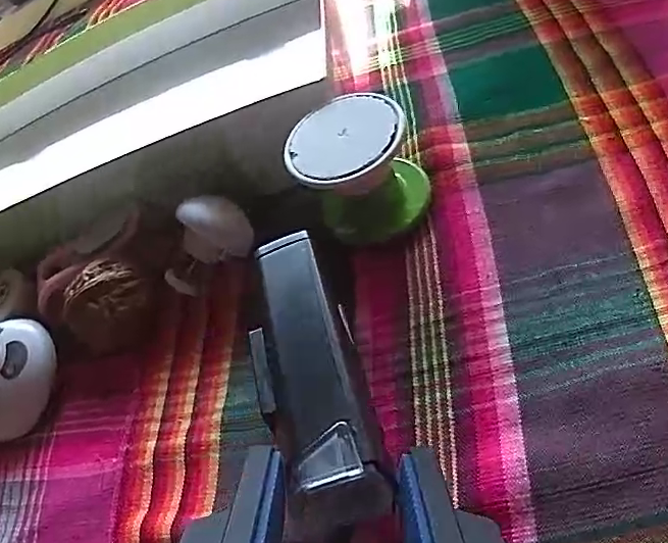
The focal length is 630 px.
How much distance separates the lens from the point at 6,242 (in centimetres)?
21.6

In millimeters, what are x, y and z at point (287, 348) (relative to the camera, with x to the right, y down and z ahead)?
(-10, 17, 138)

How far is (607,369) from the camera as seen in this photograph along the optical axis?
130 mm

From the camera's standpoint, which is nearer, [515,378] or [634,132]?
[515,378]

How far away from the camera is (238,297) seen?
0.614 feet

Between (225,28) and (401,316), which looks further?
(225,28)

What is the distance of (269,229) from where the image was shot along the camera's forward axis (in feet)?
0.655

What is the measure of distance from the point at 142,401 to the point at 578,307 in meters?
0.123

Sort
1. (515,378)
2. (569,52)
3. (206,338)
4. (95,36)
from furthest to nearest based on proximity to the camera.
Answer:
1. (95,36)
2. (569,52)
3. (206,338)
4. (515,378)

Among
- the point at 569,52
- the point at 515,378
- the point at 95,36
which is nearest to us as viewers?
the point at 515,378

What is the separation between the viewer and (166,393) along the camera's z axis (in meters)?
0.174

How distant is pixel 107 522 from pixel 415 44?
20.3cm

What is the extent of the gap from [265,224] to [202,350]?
0.155 feet

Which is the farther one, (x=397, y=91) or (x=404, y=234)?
(x=397, y=91)

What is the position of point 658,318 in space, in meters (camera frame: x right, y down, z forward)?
(0.076, 0.010, 0.133)

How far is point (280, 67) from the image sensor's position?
0.259 m

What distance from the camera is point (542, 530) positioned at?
0.115 meters

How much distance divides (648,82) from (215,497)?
18.1cm

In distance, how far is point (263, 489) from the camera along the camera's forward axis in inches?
4.01

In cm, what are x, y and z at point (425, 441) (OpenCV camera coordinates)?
(2.1, 3.8, 13.6)

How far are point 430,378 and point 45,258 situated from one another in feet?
0.465

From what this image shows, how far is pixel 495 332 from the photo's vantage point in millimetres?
148
